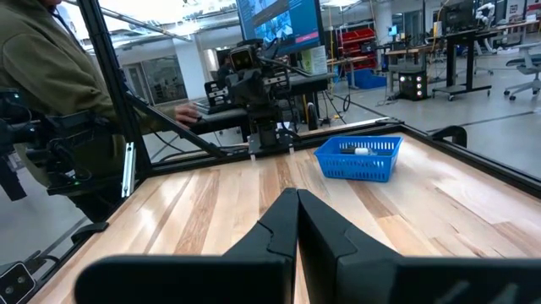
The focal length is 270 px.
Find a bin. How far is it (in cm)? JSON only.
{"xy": [359, 159], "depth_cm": 50.4}
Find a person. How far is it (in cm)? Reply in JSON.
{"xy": [51, 76], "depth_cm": 69.3}
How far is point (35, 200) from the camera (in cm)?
328.7
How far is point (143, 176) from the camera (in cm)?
75.9
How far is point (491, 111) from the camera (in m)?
3.39
